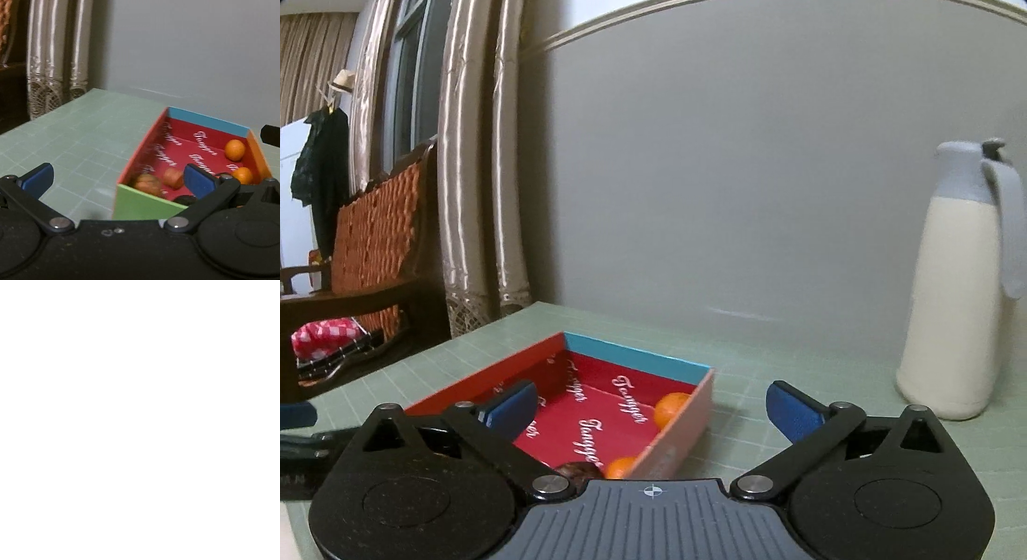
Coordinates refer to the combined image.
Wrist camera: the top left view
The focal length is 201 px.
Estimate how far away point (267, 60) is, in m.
0.432
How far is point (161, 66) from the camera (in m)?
0.571
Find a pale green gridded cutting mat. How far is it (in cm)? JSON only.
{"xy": [60, 150], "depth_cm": 29.7}
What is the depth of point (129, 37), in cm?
58.2
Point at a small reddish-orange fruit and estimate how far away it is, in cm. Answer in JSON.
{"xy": [173, 178], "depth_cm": 24.2}
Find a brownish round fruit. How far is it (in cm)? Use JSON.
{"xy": [147, 183], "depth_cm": 19.7}
